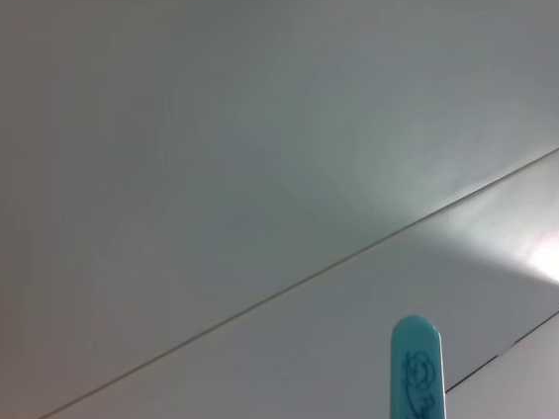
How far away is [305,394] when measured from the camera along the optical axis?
698 millimetres

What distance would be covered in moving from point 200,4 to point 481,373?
0.681 m

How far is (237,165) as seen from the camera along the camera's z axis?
1.495ft

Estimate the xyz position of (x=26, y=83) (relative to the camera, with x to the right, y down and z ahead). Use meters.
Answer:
(-0.142, -0.071, 0.339)

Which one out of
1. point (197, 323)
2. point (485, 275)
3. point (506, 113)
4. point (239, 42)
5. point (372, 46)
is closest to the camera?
point (239, 42)

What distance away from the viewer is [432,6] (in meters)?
0.470

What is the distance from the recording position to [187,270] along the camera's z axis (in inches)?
19.14

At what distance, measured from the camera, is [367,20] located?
1.462ft

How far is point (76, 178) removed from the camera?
386 mm

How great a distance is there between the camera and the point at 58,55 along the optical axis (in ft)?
1.119

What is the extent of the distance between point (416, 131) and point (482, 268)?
0.897 ft

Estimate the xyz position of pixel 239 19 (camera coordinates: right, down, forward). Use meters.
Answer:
(-0.026, -0.123, 0.390)

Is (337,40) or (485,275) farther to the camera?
(485,275)

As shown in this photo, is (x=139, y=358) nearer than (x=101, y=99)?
No

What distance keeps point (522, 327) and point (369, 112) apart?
1.838ft

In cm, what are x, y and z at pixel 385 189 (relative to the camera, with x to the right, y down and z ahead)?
(10.0, -1.9, 56.8)

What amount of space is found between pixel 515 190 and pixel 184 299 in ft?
1.326

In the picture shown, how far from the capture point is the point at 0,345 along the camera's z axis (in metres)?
0.419

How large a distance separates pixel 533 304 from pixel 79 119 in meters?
0.745

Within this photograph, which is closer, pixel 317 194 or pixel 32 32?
pixel 32 32

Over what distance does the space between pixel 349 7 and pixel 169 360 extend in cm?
32.9

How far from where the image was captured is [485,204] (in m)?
0.665

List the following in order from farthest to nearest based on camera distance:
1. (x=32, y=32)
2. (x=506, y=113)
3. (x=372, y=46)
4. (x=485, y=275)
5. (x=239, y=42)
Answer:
(x=485, y=275) → (x=506, y=113) → (x=372, y=46) → (x=239, y=42) → (x=32, y=32)
